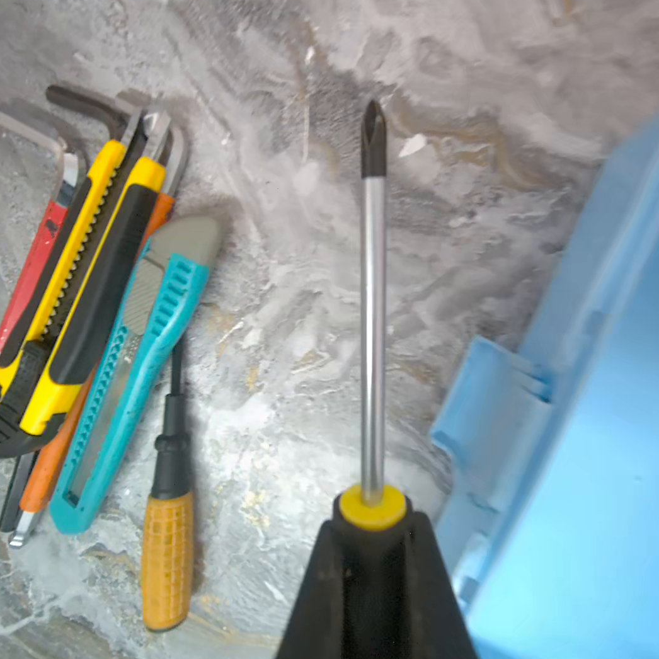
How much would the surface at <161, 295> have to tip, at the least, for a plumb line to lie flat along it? 84°
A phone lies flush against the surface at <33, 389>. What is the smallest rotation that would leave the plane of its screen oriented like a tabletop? 3°
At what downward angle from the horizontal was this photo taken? 79°
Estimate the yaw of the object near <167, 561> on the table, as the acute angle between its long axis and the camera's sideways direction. 89°
